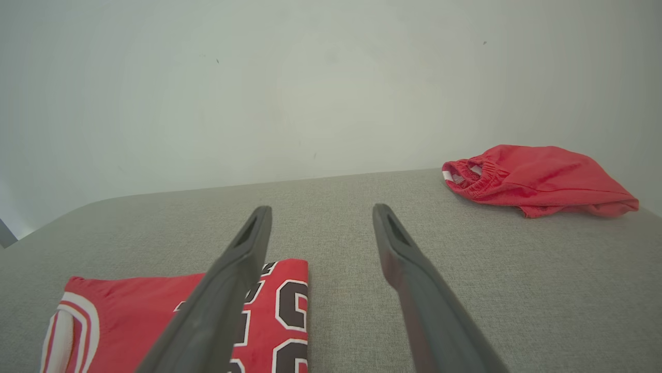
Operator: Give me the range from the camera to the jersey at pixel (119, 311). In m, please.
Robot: 0.204m
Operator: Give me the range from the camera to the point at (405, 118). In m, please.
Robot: 0.600m
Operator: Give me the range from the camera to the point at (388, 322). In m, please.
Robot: 0.205m
